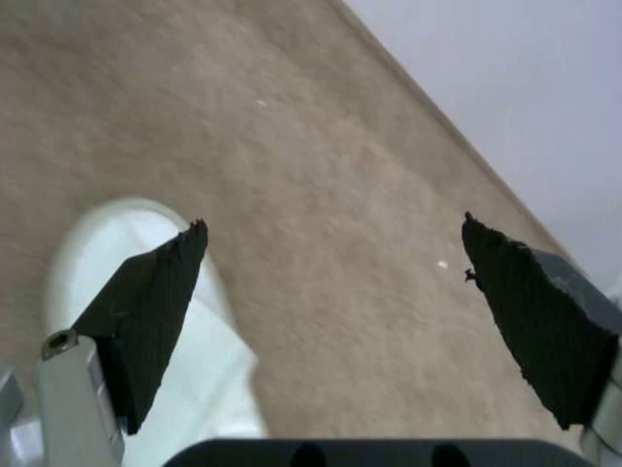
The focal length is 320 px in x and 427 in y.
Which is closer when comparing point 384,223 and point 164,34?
point 164,34

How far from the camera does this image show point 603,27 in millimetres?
434

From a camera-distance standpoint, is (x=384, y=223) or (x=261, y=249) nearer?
(x=261, y=249)

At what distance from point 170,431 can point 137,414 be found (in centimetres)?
16.4

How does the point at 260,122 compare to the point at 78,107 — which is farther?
the point at 260,122

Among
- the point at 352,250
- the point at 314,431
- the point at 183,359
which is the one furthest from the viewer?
the point at 352,250

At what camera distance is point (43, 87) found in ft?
0.80

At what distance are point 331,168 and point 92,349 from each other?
369 mm

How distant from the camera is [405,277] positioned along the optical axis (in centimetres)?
46.0

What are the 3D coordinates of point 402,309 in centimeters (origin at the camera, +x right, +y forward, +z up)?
(12.4, 43.9, -7.9)

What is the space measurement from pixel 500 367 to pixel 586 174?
349 mm

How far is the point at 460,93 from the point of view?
543 mm

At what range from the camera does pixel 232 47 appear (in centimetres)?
36.6

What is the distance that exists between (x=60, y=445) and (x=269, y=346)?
256 mm

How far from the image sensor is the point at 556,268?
0.09 meters

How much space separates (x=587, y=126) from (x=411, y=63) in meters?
0.33

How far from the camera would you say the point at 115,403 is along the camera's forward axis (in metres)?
0.07

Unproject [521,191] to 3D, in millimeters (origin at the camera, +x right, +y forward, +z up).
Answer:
(463, 697, 71)

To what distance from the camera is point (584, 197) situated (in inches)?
26.73

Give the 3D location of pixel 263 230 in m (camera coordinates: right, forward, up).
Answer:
(-0.053, 0.334, 0.003)

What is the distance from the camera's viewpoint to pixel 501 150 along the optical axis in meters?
0.62

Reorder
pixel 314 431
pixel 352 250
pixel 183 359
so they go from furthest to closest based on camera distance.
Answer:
pixel 352 250 > pixel 314 431 > pixel 183 359

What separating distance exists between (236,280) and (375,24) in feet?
1.22
